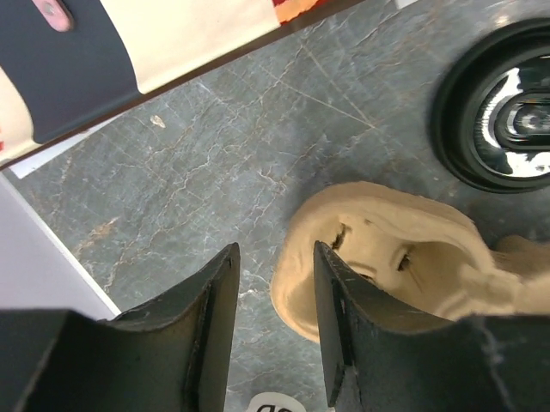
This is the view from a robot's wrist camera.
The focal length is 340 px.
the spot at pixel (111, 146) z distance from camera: 0.236 m
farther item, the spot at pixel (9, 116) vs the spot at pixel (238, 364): The spot at pixel (238, 364)
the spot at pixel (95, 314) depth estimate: 0.334 m
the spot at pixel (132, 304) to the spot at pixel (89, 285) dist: 0.045 m
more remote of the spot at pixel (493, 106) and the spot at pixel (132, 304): The spot at pixel (132, 304)
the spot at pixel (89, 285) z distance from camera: 0.314 m
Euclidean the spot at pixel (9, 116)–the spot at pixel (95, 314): 0.198 m
